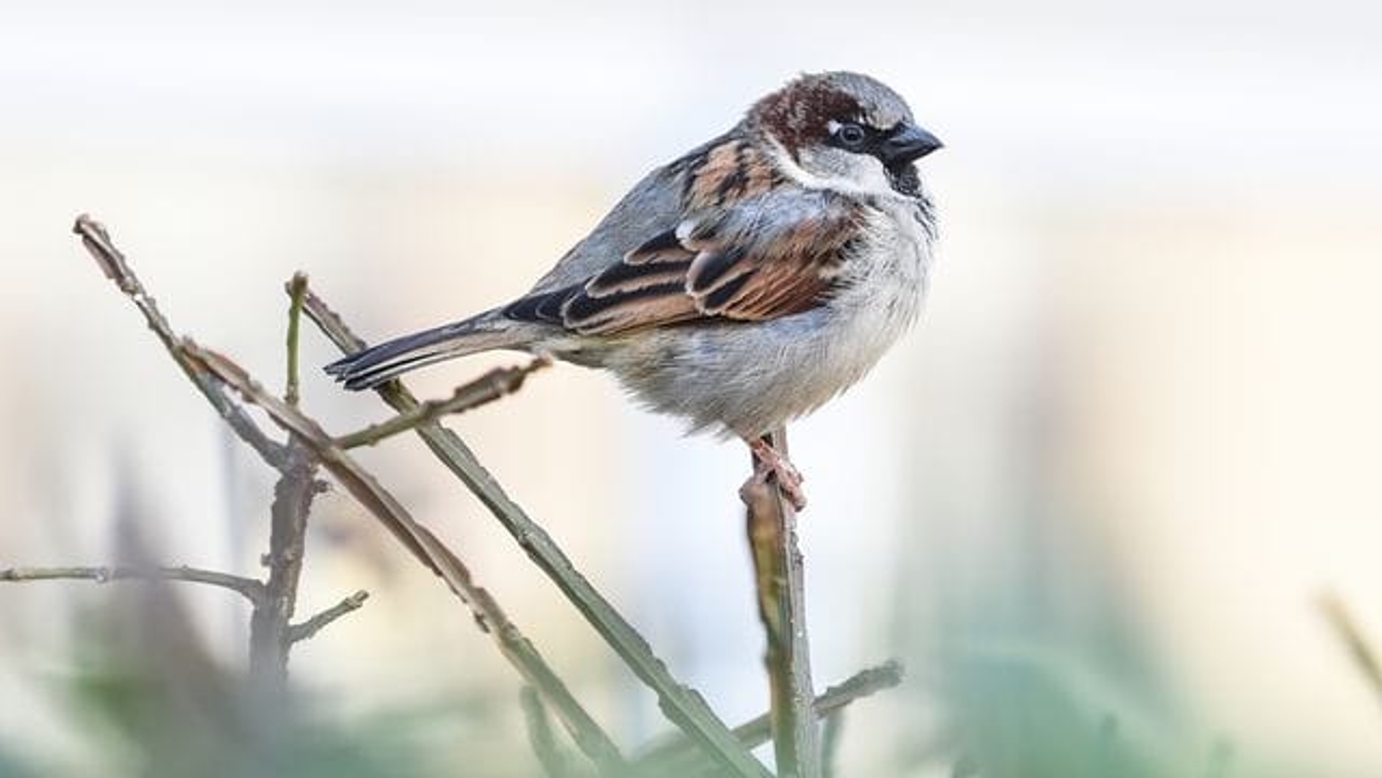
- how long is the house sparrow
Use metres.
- I'd say 0.140 meters.
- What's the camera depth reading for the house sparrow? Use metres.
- About 0.748 meters from the camera.
